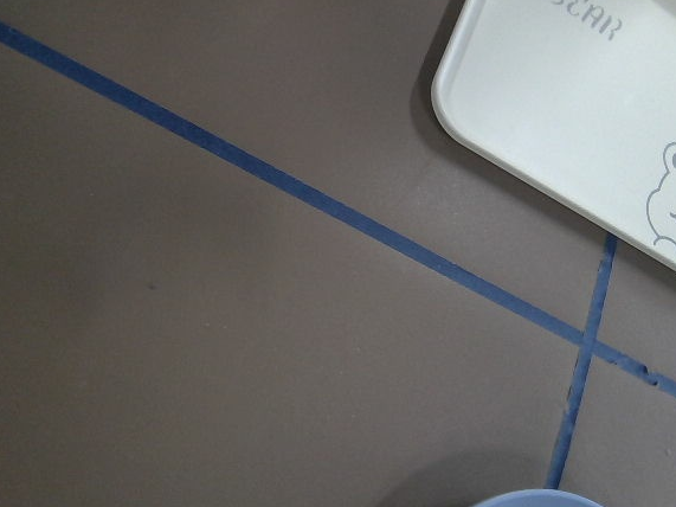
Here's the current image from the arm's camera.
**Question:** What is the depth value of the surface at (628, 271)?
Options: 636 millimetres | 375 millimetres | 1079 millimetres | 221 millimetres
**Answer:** 375 millimetres

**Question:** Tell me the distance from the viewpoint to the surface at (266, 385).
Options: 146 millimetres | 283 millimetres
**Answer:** 283 millimetres

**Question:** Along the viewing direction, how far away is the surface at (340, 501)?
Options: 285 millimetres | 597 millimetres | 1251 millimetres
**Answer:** 285 millimetres

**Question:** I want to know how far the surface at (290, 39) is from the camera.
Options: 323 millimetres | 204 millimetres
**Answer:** 323 millimetres

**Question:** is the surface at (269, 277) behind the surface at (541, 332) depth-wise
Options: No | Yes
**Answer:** No

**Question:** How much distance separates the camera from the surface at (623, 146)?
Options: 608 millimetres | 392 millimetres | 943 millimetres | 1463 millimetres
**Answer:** 392 millimetres

